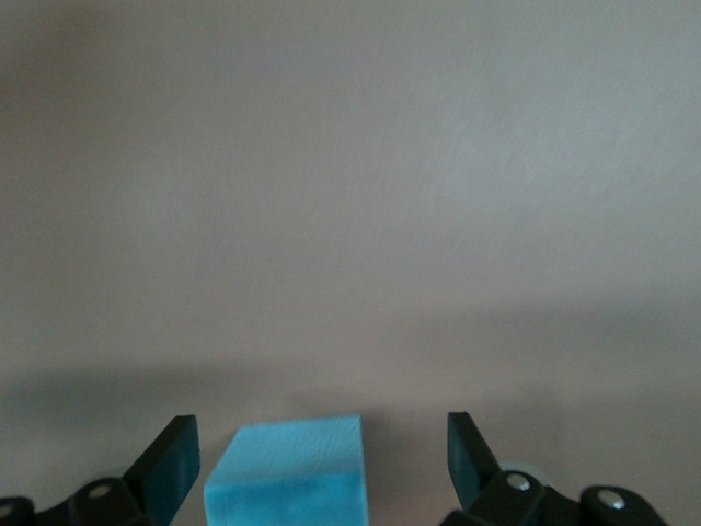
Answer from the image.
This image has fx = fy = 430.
(1) What's the planar correction from the current tool axis to the light blue block located at column 287, row 475?
Solution: Pointing the fingers straight at the light blue block located at column 287, row 475 calls for a shift of 1.4 centimetres to the left and 1.7 centimetres down.
